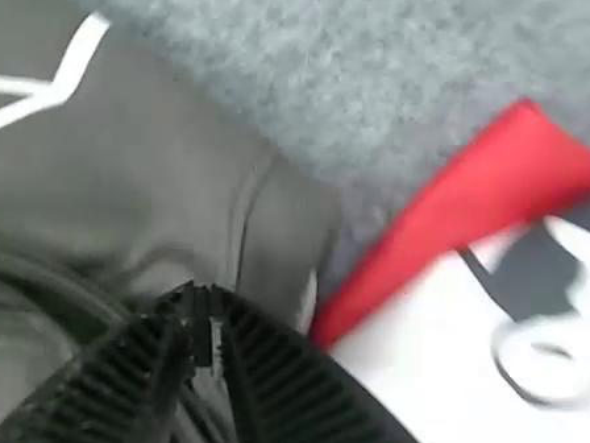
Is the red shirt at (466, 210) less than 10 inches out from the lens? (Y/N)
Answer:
Y
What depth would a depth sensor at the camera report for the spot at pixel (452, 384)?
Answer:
6.1 inches
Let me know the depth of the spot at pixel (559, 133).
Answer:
5.8 inches
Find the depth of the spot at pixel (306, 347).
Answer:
4.4 inches
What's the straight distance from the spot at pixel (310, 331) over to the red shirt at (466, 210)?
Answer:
2.1 inches
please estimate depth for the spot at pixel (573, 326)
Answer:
5.8 inches
